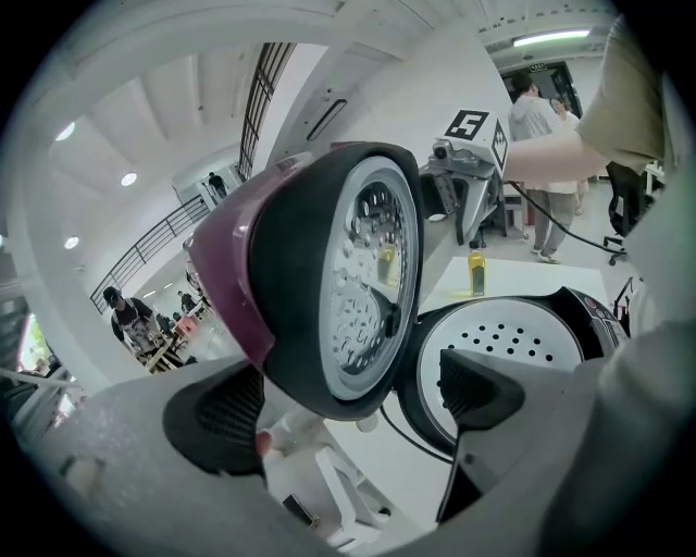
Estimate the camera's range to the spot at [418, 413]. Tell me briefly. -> The spot at [418, 413] sits about 0.162 m away.
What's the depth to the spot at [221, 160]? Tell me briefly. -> It's about 3.561 m away.
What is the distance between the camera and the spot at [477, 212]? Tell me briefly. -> The camera is 0.135 m from the spot at [477, 212].
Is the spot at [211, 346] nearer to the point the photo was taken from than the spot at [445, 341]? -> no
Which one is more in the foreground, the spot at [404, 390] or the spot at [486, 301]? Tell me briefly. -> The spot at [404, 390] is closer.
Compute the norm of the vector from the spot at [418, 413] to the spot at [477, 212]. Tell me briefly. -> They're about 0.246 m apart.
